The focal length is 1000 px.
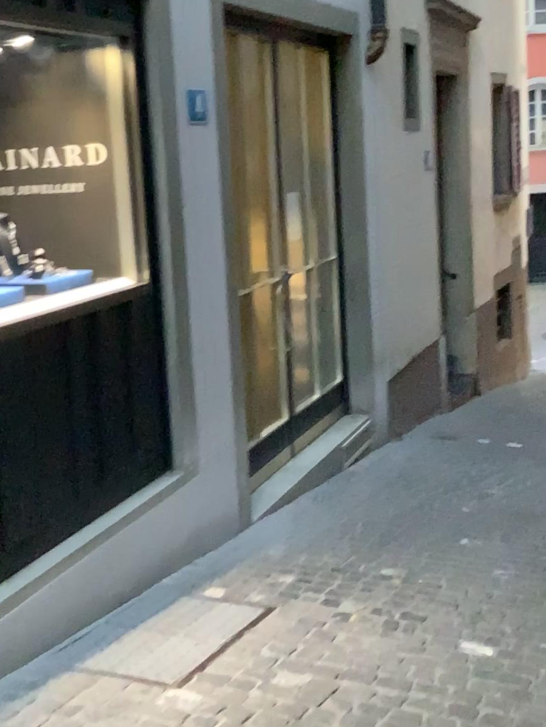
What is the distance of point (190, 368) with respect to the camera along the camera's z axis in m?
4.52

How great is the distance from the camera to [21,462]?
137 inches

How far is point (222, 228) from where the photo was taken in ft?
15.5

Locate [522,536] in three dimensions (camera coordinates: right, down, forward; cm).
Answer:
(120, 83, 503)

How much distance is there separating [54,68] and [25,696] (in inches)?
97.7

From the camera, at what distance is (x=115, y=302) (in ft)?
13.1

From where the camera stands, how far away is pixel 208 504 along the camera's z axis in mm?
4749

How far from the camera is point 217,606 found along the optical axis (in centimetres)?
400

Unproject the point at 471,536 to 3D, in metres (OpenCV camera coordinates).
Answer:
(0.95, 0.83, 5.00)

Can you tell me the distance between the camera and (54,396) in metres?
3.65

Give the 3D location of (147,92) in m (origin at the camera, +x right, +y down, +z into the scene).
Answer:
(-0.53, -1.15, 4.15)

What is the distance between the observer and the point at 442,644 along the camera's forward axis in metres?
3.64

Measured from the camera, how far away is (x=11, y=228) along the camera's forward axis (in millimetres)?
4365
